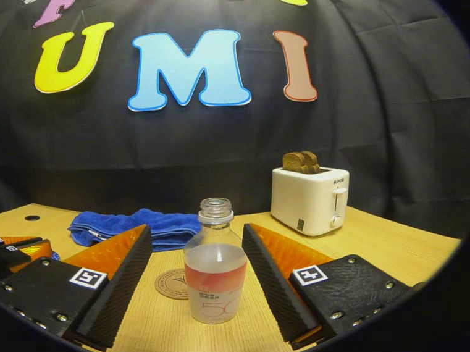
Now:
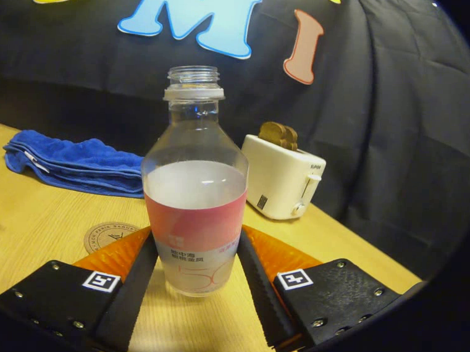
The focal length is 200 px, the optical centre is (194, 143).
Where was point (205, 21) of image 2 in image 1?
[201, 79]
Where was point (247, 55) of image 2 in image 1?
[249, 99]
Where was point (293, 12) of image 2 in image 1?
[272, 36]
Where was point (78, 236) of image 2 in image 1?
[149, 283]
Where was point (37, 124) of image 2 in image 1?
[87, 203]
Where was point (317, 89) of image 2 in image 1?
[325, 100]
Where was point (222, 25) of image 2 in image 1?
[216, 77]
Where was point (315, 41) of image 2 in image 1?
[303, 56]
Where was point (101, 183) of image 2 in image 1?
[158, 243]
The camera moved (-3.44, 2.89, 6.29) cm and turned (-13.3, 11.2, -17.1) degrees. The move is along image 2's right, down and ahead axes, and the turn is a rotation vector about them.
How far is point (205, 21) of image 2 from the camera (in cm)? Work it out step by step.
In image 1: (201, 79)
Lens distortion: too large to triangulate
Estimated depth ≈ 45.1 cm
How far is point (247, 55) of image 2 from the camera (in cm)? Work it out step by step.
In image 1: (249, 99)
Lens distortion: too large to triangulate
Estimated depth ≈ 48.8 cm
